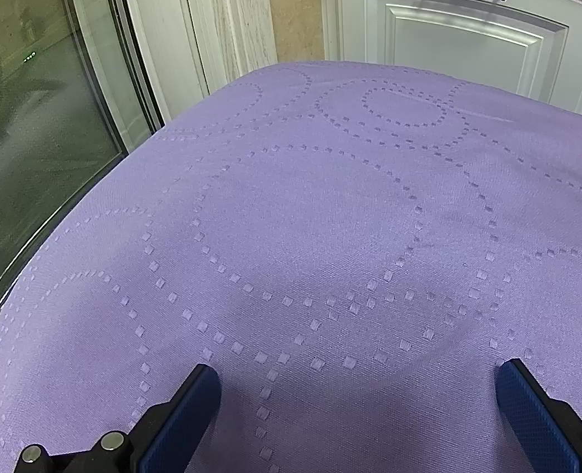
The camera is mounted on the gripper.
(1) Please tell me the depth of the lilac tablecloth at <352, 233> as seen from the camera. (Unit: centimetres) A rough figure will do. Leave out the unit.
Solution: 14
(2) The spot at <134, 265>: how much farther than the spot at <536, 332>? (Unit: centimetres) A rough figure will do. Leave out the unit.
Solution: 5
(3) Identify the one closer to the camera: the spot at <210, 54> or the spot at <118, 27>.
Solution: spot at <118, 27>
(4) Does the spot at <243, 115> sit beyond the 50 cm mark from the camera?
Solution: no
(5) how far apart the lilac tablecloth at <352, 233> and the spot at <243, 115>
(Unit: centimetres) A rough figure will do. Leave out the unit.
Solution: 14
(6) Find the depth of the spot at <426, 214>. (Unit: centimetres) A rough figure will do. Leave out the unit.
Solution: 14
